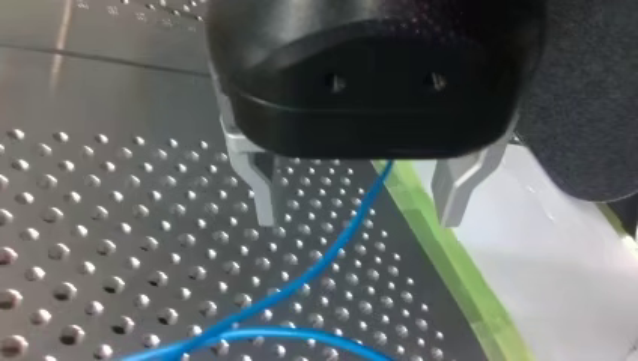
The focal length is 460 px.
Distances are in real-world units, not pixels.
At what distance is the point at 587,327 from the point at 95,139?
426 mm

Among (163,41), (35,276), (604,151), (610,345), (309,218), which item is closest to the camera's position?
(35,276)

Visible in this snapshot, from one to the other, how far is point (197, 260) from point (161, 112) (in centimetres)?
10.9

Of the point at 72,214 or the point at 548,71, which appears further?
the point at 548,71

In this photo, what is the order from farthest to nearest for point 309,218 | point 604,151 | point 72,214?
1. point 604,151
2. point 309,218
3. point 72,214

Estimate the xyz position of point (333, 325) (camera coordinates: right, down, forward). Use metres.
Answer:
(0.005, 0.075, 0.261)

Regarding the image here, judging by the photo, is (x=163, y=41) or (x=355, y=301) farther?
(x=163, y=41)

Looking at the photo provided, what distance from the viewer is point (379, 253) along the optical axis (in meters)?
0.322

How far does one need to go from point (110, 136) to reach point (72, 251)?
0.257 ft

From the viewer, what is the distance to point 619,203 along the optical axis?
0.648 meters

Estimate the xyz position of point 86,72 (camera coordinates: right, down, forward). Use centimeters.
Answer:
(-14.5, -7.4, 27.9)

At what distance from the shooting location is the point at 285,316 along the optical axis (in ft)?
0.815

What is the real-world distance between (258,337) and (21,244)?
115 mm

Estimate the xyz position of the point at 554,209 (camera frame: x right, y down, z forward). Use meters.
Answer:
(0.270, 0.018, 0.538)

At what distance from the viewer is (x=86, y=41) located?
0.296 m

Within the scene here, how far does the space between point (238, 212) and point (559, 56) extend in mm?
466

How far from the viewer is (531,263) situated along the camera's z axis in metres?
0.433

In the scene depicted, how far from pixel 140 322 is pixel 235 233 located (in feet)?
0.246

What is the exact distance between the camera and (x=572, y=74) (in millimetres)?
543

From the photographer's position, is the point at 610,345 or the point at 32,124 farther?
the point at 610,345

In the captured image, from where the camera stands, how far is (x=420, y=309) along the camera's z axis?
0.308m

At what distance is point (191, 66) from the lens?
1.105 ft

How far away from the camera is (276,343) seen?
9.27 inches
